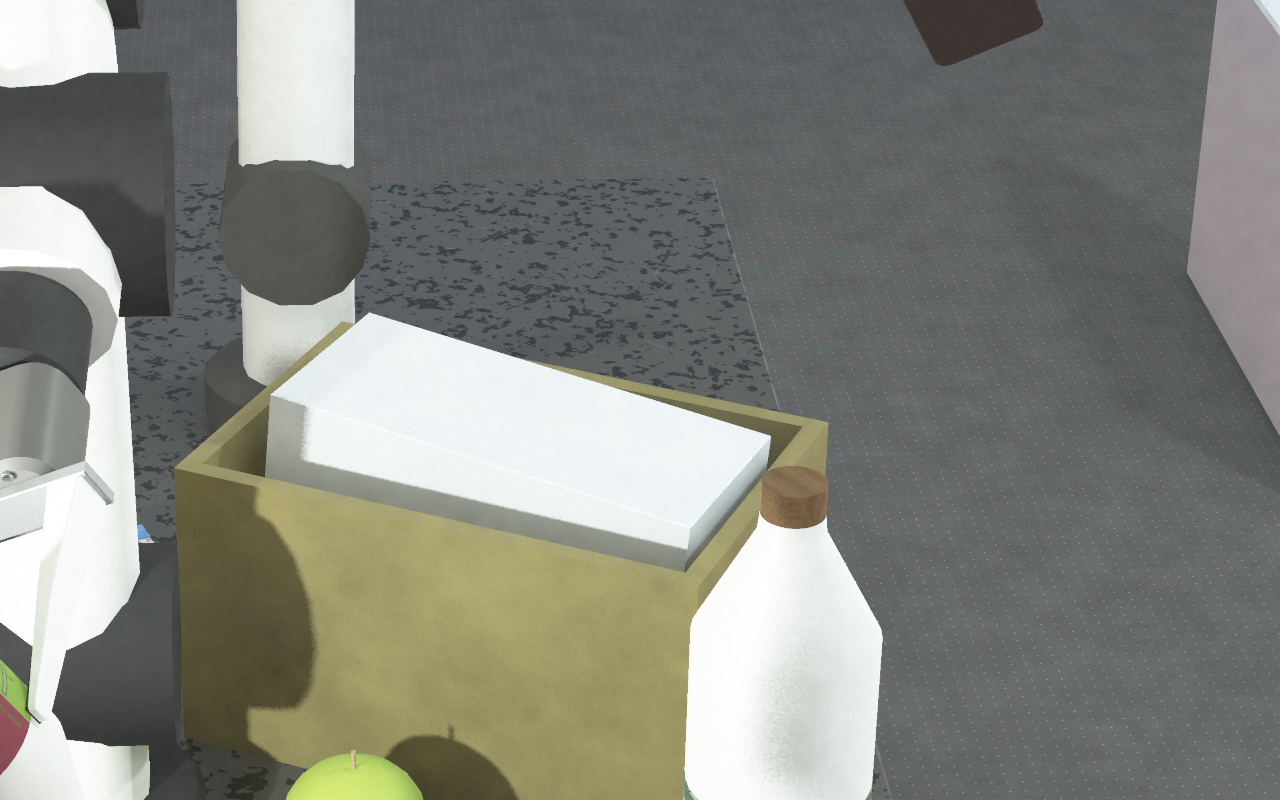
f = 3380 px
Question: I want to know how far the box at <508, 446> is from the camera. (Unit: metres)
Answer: 1.80

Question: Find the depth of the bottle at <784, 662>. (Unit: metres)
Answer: 1.51

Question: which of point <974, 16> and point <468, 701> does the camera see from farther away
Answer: point <974, 16>

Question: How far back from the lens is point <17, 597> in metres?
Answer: 1.67

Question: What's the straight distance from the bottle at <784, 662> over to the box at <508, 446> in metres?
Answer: 0.33

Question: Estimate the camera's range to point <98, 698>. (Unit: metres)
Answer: 1.69

